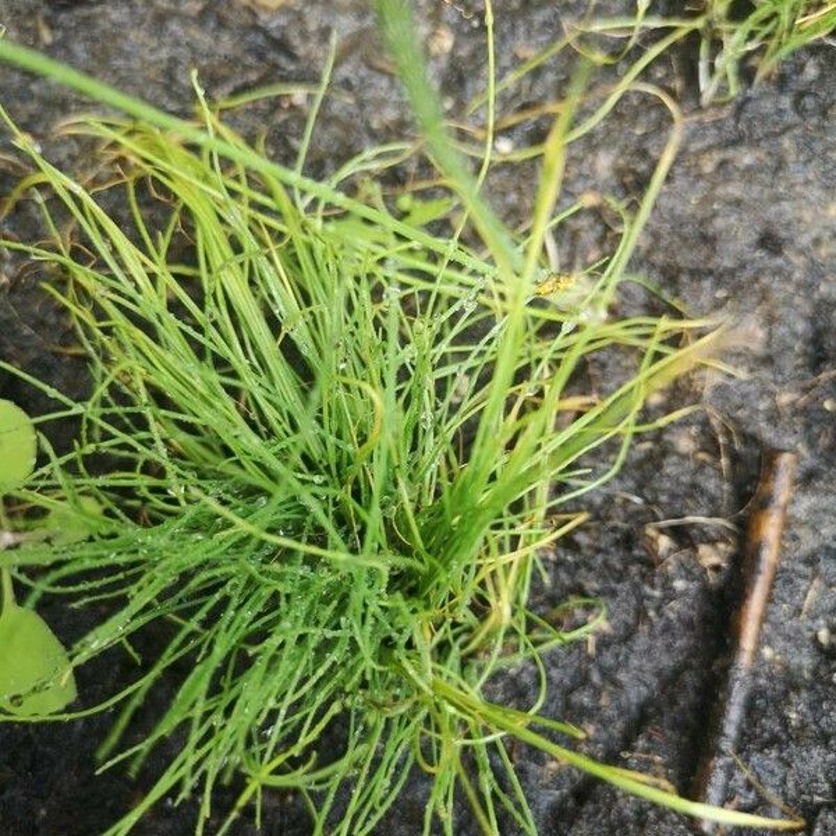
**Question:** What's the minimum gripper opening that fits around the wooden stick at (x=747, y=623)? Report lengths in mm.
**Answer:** 4 millimetres

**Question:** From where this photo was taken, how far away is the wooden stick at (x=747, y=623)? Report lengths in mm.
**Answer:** 219 millimetres

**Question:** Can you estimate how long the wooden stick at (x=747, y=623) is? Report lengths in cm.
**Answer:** 6.0 centimetres

